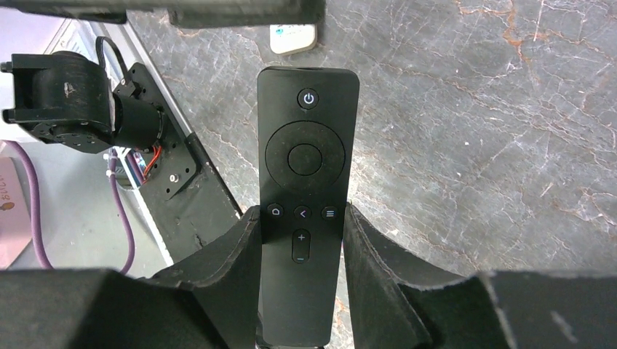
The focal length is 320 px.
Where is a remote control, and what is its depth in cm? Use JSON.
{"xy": [307, 96], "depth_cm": 12.0}
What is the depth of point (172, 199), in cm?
39.5
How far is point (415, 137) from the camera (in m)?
0.278
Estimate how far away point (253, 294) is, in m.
0.102
